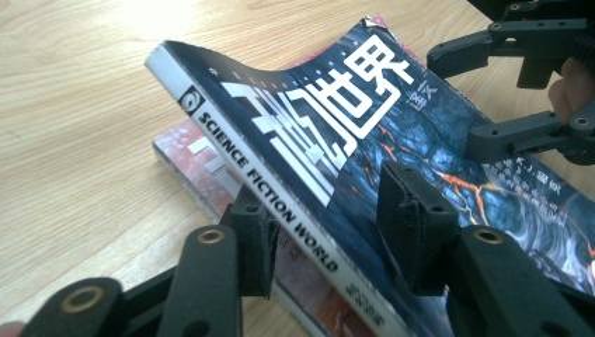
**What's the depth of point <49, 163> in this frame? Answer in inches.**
Approximately 5.4 in

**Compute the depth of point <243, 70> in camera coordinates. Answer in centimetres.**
Approximately 12.8 cm

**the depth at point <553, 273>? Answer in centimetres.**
Approximately 14.5 cm

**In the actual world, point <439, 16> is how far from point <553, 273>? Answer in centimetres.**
Approximately 29.2 cm

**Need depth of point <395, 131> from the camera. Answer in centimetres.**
Approximately 16.9 cm

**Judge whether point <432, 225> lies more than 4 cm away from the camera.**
Yes

